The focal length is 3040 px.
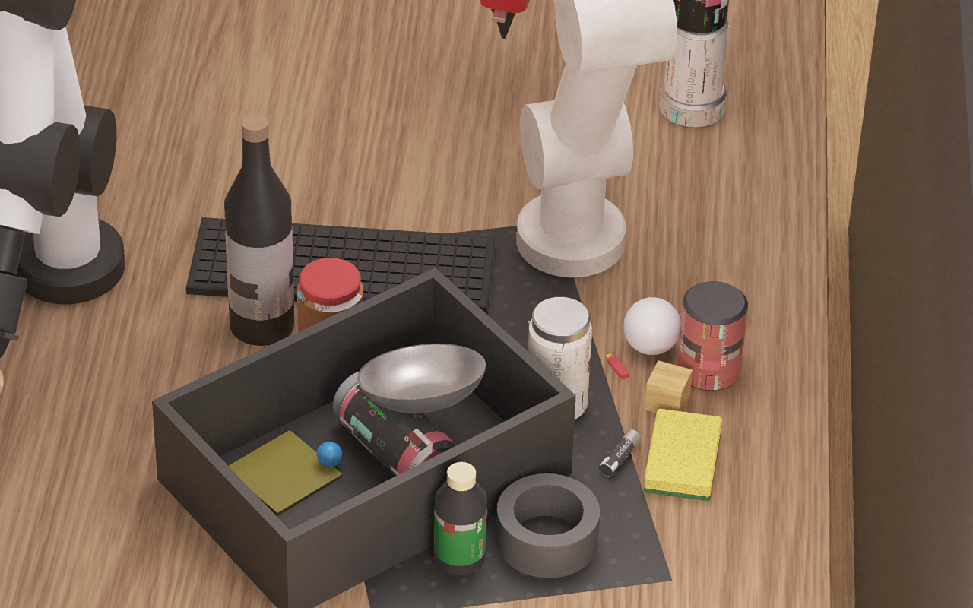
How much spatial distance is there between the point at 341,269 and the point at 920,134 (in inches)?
32.20

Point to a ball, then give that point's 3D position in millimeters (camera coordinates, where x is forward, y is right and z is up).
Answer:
[329, 454], at (3363, -174, -167)

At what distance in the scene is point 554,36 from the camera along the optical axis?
4.004 metres

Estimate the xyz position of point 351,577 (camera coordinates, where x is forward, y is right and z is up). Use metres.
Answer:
(3.247, -0.144, -0.293)

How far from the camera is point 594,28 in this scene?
3282 millimetres

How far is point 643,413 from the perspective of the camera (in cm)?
347.1

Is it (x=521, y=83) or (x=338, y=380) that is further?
(x=521, y=83)

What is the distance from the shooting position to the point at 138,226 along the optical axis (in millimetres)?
3696

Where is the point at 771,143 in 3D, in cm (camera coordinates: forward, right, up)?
(384.6, 36.0, 20.3)

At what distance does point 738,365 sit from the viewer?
3.493 m

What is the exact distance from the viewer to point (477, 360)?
337.2 cm

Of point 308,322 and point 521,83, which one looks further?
point 521,83

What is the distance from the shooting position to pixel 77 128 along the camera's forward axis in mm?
3446

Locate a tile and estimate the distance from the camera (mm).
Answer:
(284, 473), 3373 mm

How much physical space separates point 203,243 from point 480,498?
1.996 ft

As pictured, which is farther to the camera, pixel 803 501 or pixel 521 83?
pixel 521 83

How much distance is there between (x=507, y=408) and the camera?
343.3cm

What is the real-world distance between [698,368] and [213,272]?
1.946 feet

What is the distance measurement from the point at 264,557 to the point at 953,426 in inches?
29.37
